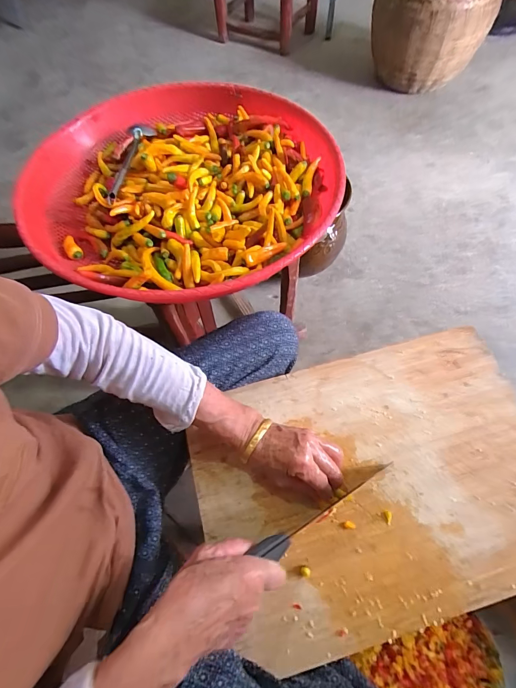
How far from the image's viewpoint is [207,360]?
44.8cm

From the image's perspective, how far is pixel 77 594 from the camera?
0.965 ft

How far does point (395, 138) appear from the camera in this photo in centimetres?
119.5

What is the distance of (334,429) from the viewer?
45.4cm

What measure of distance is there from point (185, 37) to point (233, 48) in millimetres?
392

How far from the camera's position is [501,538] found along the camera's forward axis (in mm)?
398

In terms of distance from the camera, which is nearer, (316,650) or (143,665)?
(143,665)

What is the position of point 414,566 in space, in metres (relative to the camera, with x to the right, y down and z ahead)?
(0.178, 0.253, 0.386)

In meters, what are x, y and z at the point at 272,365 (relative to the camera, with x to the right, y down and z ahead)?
(0.021, 0.030, 0.474)

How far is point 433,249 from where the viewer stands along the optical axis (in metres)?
0.97

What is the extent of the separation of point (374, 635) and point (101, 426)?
38.9cm

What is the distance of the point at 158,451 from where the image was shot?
470 millimetres

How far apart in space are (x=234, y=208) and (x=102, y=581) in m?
0.48

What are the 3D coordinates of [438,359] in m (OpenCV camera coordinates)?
(0.263, 0.023, 0.497)

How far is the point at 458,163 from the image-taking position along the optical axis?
1123 millimetres

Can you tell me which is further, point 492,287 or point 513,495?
point 492,287

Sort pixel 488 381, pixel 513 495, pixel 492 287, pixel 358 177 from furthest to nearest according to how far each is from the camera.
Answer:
pixel 358 177
pixel 492 287
pixel 488 381
pixel 513 495

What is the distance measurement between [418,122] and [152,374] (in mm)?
1361

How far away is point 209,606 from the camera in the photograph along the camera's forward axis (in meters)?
0.27

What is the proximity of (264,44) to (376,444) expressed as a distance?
1879 mm

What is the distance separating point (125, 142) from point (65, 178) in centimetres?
11.7

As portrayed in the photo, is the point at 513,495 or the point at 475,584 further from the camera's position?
the point at 513,495

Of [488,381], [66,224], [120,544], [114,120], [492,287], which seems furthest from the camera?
[492,287]
